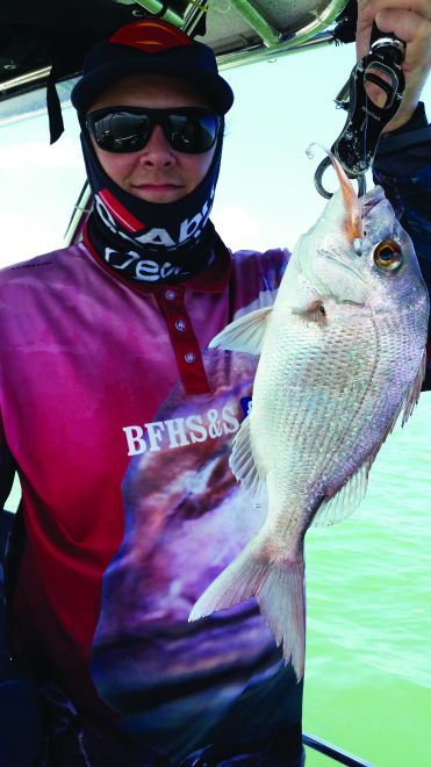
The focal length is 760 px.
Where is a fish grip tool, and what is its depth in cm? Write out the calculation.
Position in the image: (366, 109)
Edge pixels: (329, 198), (392, 33)
Apparent size = sqrt((392 - 329)^2 + (198 - 33)^2) = 177 px
Physical size ≈ 17.3 cm
Distance from the camera = focal length * physical size / apparent size = 760 * 17.3 / 177 = 74.3 cm
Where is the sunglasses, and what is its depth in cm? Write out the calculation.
Position in the image: (143, 123)
Edge pixels: (87, 127), (218, 129)
Apparent size = sqrt((218 - 87)^2 + (129 - 127)^2) = 131 px
Physical size ≈ 15.6 cm
Distance from the camera = focal length * physical size / apparent size = 760 * 15.6 / 131 = 90.5 cm
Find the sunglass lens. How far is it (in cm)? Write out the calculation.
Position in the image: (121, 131)
Edge pixels: (94, 133), (148, 130)
Apparent size = sqrt((148 - 94)^2 + (133 - 130)^2) = 54 px
Physical size ≈ 6.3 cm
Distance from the camera = focal length * physical size / apparent size = 760 * 6.3 / 54 = 88.7 cm
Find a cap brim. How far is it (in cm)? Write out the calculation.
Position in the image: (152, 67)
Edge pixels: (77, 83), (229, 85)
Apparent size = sqrt((229 - 77)^2 + (85 - 83)^2) = 152 px
Physical size ≈ 18.2 cm
Distance from the camera = focal length * physical size / apparent size = 760 * 18.2 / 152 = 91.0 cm
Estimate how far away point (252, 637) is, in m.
0.890
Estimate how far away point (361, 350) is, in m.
0.727
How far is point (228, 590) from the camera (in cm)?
71.0
